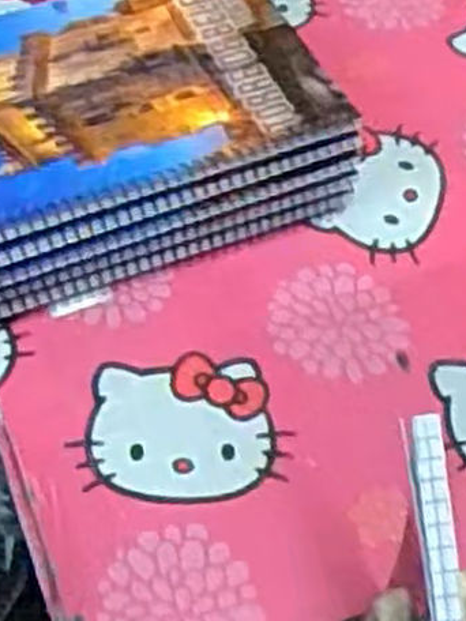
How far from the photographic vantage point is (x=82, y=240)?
484mm

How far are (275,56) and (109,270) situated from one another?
0.137 m

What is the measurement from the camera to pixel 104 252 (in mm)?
495

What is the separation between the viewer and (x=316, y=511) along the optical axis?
449 millimetres

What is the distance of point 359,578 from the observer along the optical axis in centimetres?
43.0

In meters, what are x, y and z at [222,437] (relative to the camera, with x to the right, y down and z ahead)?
(-0.004, 0.055, 0.468)

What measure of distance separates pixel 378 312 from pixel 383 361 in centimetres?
2.8

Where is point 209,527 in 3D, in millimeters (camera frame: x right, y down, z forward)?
(-10, 88, 446)

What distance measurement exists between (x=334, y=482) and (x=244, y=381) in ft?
0.201

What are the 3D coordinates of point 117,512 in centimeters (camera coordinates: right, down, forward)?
(-4.8, 8.3, 45.1)

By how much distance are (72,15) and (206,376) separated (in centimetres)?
21.0

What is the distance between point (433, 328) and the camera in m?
0.502

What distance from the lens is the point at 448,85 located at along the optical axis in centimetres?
60.5

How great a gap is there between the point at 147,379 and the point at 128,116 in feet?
0.410

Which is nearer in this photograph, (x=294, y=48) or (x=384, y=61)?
(x=294, y=48)

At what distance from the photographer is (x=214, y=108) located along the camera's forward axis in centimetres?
51.2

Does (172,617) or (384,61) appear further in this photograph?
(384,61)

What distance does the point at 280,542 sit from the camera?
440 mm

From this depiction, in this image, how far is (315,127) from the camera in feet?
1.643

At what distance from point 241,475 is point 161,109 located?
0.178 metres

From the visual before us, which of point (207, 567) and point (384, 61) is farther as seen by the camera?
point (384, 61)

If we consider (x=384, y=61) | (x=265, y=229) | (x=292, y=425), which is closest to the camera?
(x=292, y=425)

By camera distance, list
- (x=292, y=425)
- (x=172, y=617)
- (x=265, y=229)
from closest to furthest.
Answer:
(x=172, y=617) → (x=292, y=425) → (x=265, y=229)
